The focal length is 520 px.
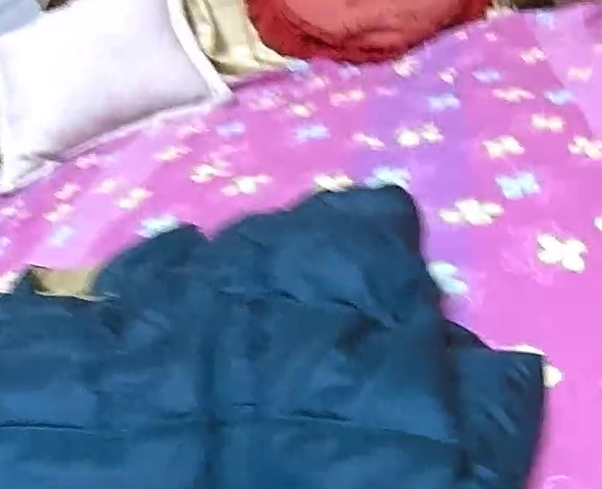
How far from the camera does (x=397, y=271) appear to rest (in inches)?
8.16

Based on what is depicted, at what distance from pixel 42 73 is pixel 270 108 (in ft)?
1.512

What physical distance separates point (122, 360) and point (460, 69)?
24.26 inches

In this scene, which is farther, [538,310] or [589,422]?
[538,310]

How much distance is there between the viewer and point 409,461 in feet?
0.426

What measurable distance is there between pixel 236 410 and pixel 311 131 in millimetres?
442

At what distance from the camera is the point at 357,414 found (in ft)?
0.496

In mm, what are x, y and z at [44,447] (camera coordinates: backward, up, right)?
(-170, -73, -102)

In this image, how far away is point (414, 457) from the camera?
131 mm

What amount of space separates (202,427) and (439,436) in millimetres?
85

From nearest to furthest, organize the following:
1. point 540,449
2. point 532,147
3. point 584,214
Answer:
point 540,449, point 584,214, point 532,147

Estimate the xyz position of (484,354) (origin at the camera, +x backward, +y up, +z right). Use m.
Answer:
(-0.181, -0.040, 0.069)

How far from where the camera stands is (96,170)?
0.690m

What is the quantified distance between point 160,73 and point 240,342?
2.388ft

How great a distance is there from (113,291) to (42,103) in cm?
66.0

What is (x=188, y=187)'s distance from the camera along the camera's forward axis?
0.540 m

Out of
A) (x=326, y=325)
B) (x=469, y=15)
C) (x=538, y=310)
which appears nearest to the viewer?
(x=326, y=325)

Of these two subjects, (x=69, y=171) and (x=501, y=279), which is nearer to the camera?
(x=501, y=279)

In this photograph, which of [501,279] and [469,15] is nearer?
[501,279]

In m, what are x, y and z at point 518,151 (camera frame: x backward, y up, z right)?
(-0.440, 0.094, 0.196)

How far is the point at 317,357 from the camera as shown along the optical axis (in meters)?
0.173

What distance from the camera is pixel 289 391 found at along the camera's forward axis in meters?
0.169

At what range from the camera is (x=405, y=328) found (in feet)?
0.595
